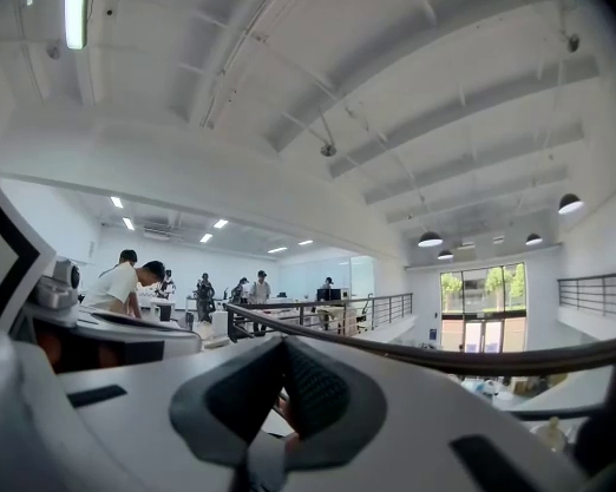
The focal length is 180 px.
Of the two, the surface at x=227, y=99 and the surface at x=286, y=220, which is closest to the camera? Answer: Pretty sure it's the surface at x=227, y=99.
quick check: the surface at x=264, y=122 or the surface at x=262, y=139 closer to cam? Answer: It looks like the surface at x=264, y=122 is nearer.
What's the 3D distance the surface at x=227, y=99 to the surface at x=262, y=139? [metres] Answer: Roughly 1.02 m in a straight line.
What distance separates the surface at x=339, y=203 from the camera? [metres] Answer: I'd say 3.92 m.
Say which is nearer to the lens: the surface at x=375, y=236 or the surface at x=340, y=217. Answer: the surface at x=340, y=217
